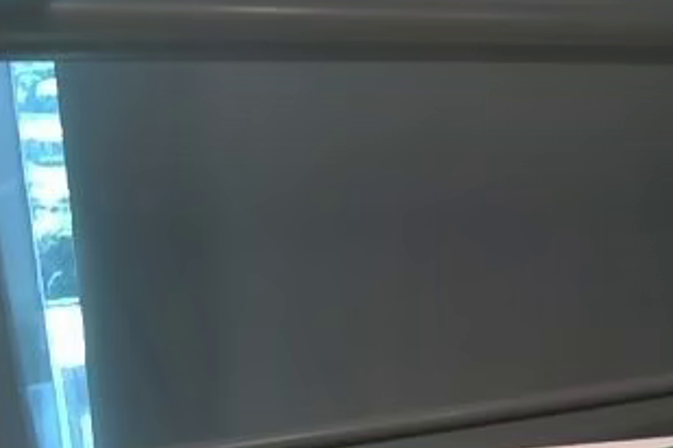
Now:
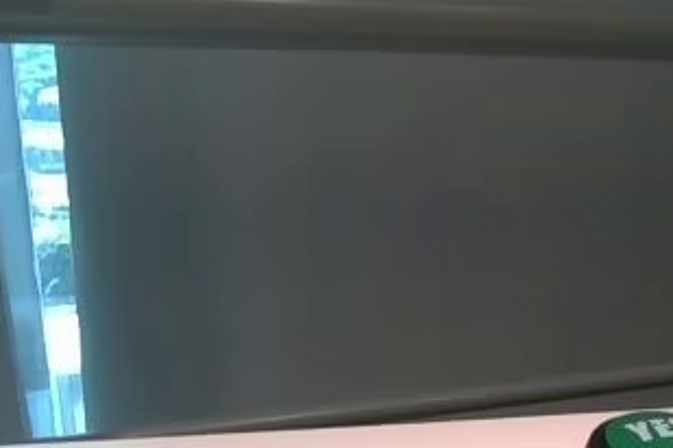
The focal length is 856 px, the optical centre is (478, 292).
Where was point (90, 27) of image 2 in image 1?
[89, 43]
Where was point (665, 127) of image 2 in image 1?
out of view
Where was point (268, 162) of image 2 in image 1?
[275, 170]
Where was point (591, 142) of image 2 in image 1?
[603, 144]
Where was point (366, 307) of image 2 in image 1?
[376, 316]
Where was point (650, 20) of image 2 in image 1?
[667, 22]
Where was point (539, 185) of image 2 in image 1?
[550, 189]
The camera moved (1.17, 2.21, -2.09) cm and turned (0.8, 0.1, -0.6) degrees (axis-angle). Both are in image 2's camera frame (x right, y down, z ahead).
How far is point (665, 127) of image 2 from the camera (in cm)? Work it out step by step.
Same point in image 1: out of view, so can't triangulate
Depth by eye ≈ 104.6 cm
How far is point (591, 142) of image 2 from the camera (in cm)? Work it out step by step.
Same point in image 1: (603, 144)
Lens distortion: small
With the camera's turn undone = (603, 144) rotated by (-0.8, -0.1, 0.6) degrees = (603, 158)
Disparity in y = 158 - 142 = 16 px
Pixels from centre = 158 - 292 = -134 px
Depth = (focal length · move down - pixels from centre · move ahead) / disparity = (856 · 2.21 - (-134) · (-2.09)) / 16 = (1891.76 - 280.06) / 16 = 1611.7 / 16 = 100.7 cm
